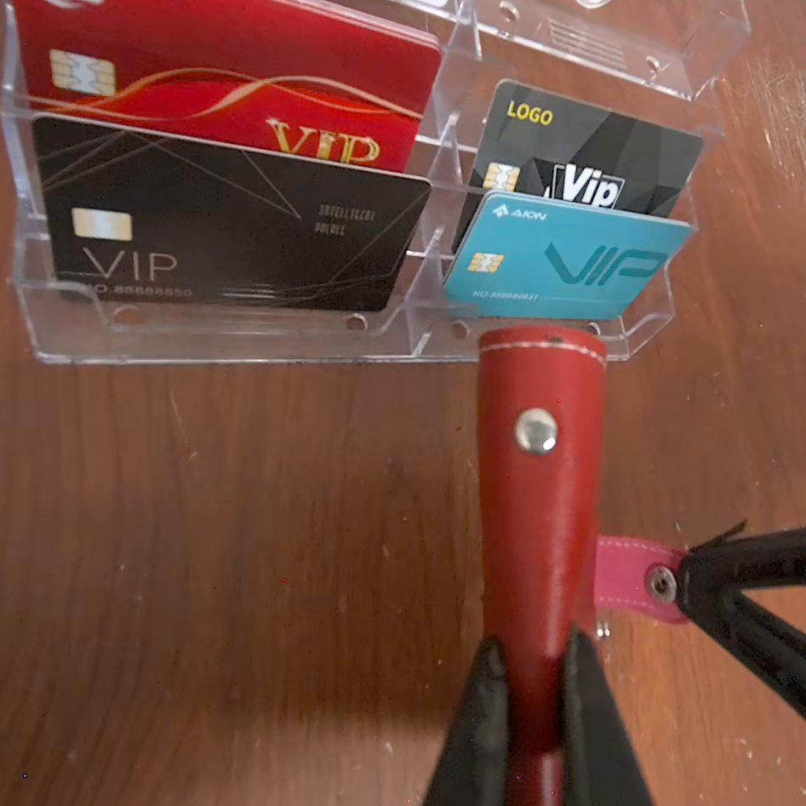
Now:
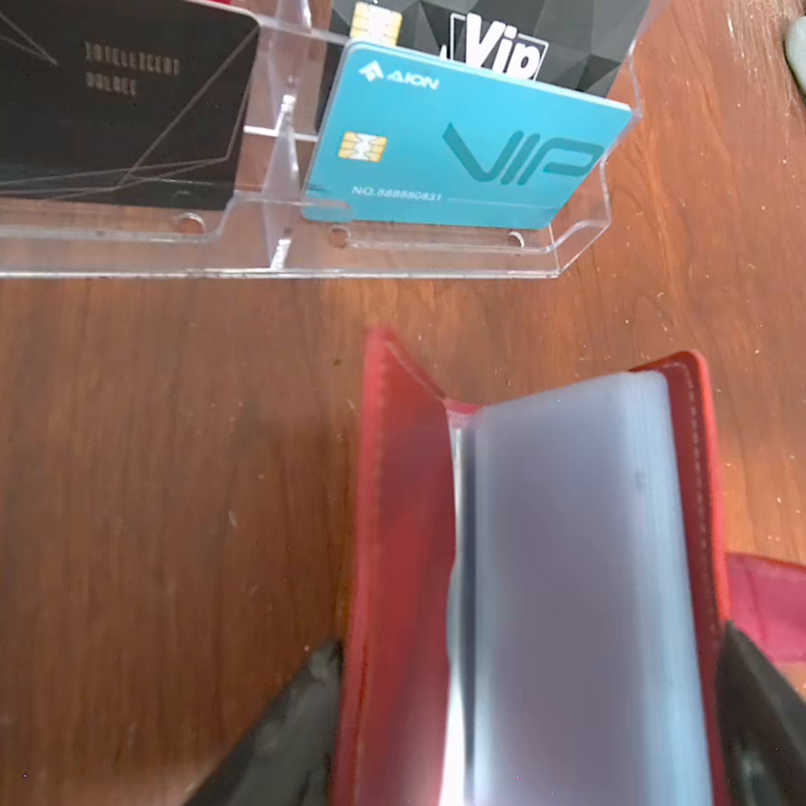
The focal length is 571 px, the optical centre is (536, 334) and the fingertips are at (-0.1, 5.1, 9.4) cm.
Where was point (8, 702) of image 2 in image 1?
[237, 680]
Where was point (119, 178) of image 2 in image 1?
[318, 290]
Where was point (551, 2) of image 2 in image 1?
[628, 151]
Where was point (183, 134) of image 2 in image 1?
[366, 258]
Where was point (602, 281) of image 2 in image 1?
[665, 363]
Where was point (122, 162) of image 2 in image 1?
[324, 279]
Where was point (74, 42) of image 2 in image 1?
[313, 204]
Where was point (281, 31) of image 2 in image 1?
[441, 187]
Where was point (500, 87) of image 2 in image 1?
[591, 216]
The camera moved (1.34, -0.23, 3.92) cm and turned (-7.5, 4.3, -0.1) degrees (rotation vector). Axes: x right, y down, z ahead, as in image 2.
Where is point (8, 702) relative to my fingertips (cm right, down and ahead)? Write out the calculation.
Same point in image 1: (237, 680)
Lens distortion: small
Corrected for the turn = (237, 680) rotated by (7.5, -4.3, 0.1) degrees = (202, 596)
Parallax in x = 202 - 8 = 194 px
Pixels from centre = 202 - 536 = -334 px
Depth = (focal length * move right - pixels from centre * move ahead) / parallax = (571 * 1.34 - (-334) * 3.92) / 194 = (765.14 - (-1309.28)) / 194 = 2074.42 / 194 = 10.7 cm
Right of the camera ~ -10.0 cm
Down from the camera ~ 6.5 cm
From the fingertips = (right, down, depth) - fingertips = (-10.0, 6.5, 10.7) - (-0.1, 5.1, 9.4) = (-9.9, 1.4, 1.3) cm
Would closing now pinch that exact spot? no
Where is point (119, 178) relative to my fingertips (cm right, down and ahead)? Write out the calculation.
Same point in image 1: (318, 290)
Lens distortion: small
Corrected for the turn = (318, 290) rotated by (7.5, -4.3, 0.1) degrees = (263, 210)
Parallax in x = 263 - 119 = 144 px
Pixels from centre = 263 - 536 = -273 px
Depth = (focal length * move right - pixels from centre * move ahead) / parallax = (571 * 1.34 - (-273) * 3.92) / 144 = (765.14 - (-1070.16)) / 144 = 1835.3 / 144 = 12.7 cm
Right of the camera ~ -9.3 cm
Down from the camera ~ -3.3 cm
From the fingertips = (right, down, depth) - fingertips = (-9.3, -3.3, 12.7) - (-0.1, 5.1, 9.4) = (-9.2, -8.4, 3.3) cm
Would closing now pinch that exact spot? no
